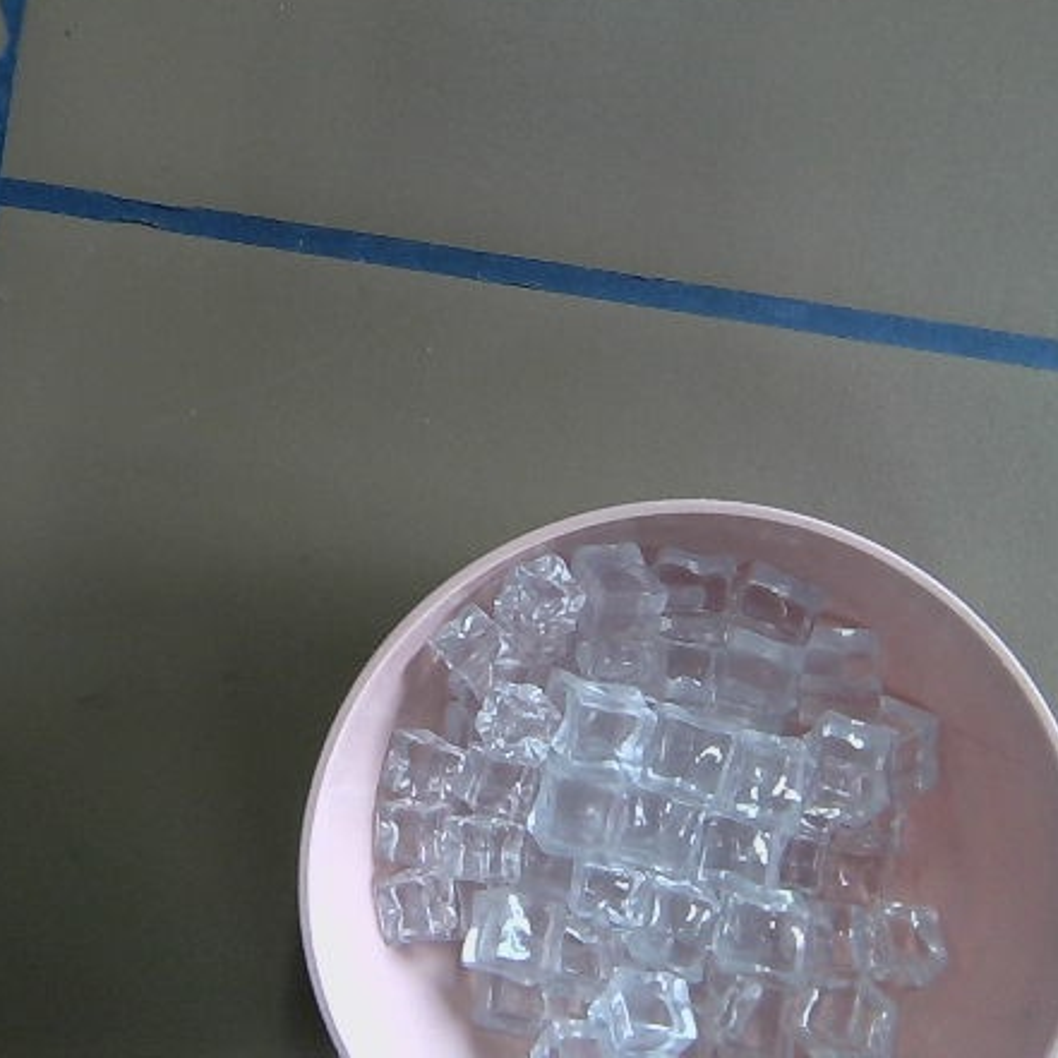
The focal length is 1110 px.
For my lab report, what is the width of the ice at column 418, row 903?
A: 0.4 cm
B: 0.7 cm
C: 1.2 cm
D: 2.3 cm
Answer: D
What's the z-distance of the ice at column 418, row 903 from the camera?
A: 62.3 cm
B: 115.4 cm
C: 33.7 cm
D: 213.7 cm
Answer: C
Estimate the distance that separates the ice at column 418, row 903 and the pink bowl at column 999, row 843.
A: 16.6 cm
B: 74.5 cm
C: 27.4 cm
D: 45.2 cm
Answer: A
